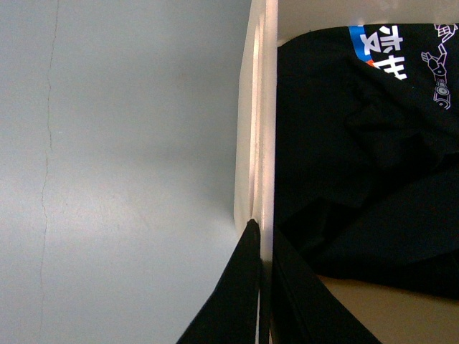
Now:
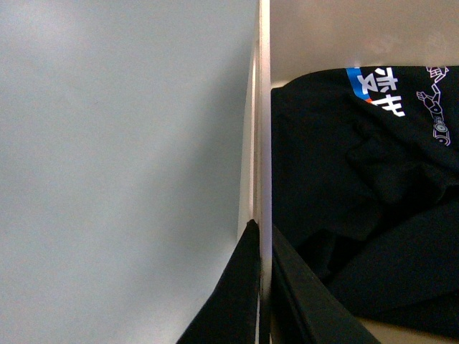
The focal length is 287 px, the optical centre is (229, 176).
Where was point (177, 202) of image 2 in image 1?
[170, 310]
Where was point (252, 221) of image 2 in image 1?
on the gripper
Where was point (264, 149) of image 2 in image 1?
moved
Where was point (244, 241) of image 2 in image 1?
on the gripper
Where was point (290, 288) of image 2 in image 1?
on the gripper
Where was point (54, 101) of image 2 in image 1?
out of view
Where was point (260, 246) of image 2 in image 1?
on the gripper
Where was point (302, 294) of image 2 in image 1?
on the gripper
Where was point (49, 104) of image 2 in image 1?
out of view
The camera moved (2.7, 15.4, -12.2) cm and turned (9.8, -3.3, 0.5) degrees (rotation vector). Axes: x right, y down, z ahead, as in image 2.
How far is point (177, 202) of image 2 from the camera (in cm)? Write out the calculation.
Same point in image 1: (170, 310)
Lens distortion: small
Without the rotation = (170, 310) rotated by (-9.8, 3.3, -0.5) degrees = (183, 374)
Shift in y = 374 − 202 = 172 px
Pixels from centre = 374 − 176 = 198 px
Depth = (focal length × move down − pixels from centre × move ahead) ÷ shift = (287 × 15.4 − 198 × (-12.2)) ÷ 172 = (4419.8 − (-2415.6)) ÷ 172 = 6835.4 ÷ 172 = 39.7 cm
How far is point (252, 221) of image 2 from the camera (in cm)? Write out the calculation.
Same point in image 1: it moves with the camera, so can't triangulate
Estimated depth ≈ 9.3 cm
